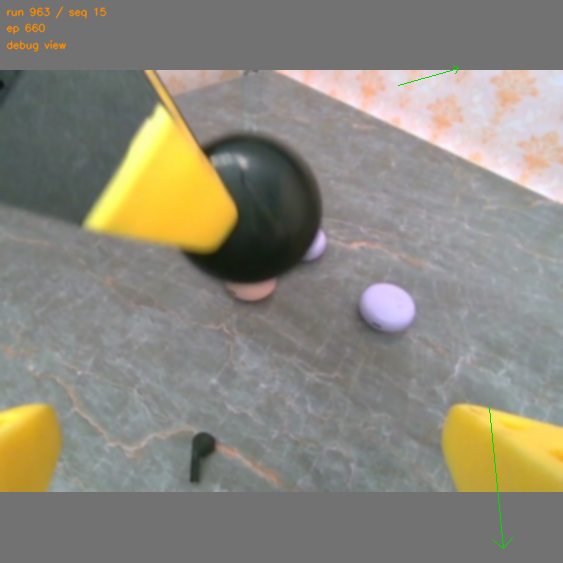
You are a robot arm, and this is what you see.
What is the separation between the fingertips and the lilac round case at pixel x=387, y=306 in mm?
About 277 mm
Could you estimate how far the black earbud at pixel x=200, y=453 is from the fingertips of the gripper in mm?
About 193 mm
